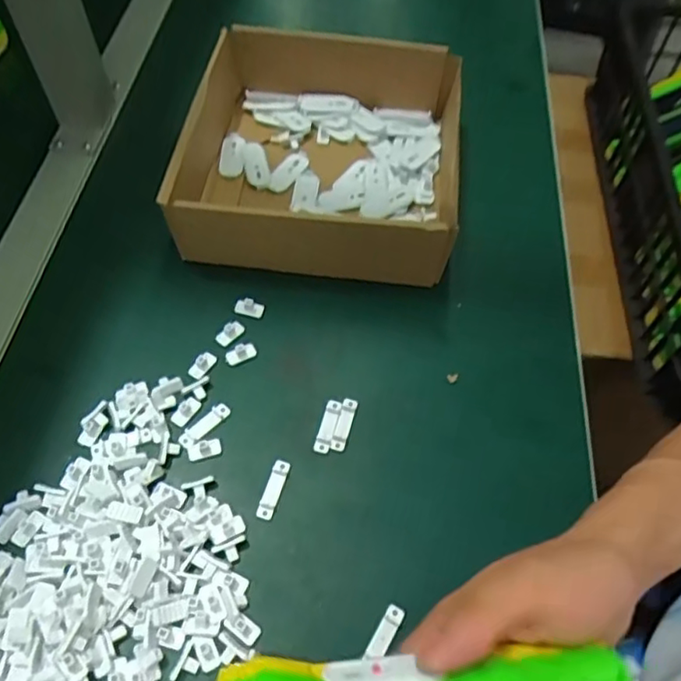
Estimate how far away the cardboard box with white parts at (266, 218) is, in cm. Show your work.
Endpoints: (157, 193), (458, 193)
Physical size ~ 24.0 cm
Size in the image = 458 - 157 = 301 px
Focal length ~ 610 px
Distance = focal length * physical size / size in the image = 610 * 24.0 / 301 = 48.6 cm
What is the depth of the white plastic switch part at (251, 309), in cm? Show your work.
Endpoints: (235, 303), (263, 312)
Physical size ~ 2.1 cm
Size in the image = sqrt((263 - 235)**2 + (312 - 303)**2) = 29 px
Distance = focal length * physical size / size in the image = 610 * 2.1 / 29 = 44.2 cm
